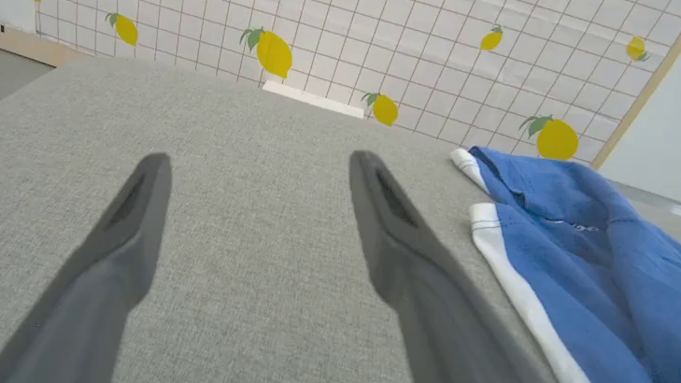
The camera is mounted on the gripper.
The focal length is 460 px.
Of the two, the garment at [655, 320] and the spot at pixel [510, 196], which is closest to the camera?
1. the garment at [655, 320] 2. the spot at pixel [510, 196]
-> 1
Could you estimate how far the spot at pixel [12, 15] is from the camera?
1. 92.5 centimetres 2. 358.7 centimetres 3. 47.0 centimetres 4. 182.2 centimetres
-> 1
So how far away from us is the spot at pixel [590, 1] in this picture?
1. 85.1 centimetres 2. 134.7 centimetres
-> 1
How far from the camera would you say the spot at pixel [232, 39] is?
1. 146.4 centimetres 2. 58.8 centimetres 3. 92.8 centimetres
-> 3
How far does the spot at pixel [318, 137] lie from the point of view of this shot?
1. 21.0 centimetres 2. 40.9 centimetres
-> 2
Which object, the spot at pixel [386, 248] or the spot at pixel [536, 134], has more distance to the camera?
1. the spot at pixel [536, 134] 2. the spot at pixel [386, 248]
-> 1
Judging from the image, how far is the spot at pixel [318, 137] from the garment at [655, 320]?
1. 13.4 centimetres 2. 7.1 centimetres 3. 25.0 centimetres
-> 3
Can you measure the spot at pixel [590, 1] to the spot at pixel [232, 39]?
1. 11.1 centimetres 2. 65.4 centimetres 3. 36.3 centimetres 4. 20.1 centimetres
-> 2
